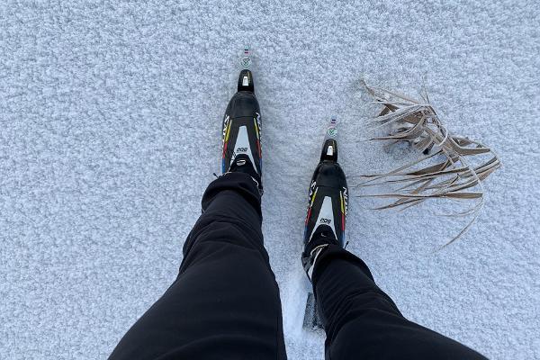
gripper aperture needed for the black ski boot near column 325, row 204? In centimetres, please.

8

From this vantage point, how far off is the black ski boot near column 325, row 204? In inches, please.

35

